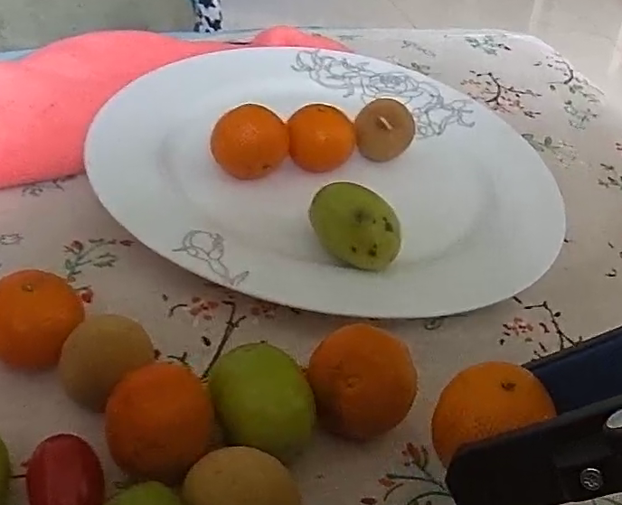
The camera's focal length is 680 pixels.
Input: Of point (461, 52) and point (131, 439), which one is farther from the camera?
Output: Point (461, 52)
Input: Range to point (5, 90)?
Output: 29.0 centimeters
Input: Report the point-to-point distance between point (131, 439) and point (450, 137).
Output: 23.1 centimeters
Input: Say the depth of point (450, 137).
Output: 33.1 centimeters
Input: Which one is farther, camera-wise: point (425, 162) or point (81, 320)?
Output: Point (425, 162)
Input: Checking: how far is point (537, 240) from my camera right now?
Output: 26.6 centimeters
Input: Estimate the distance that separates point (425, 162) and point (5, 90).
Output: 19.7 centimeters
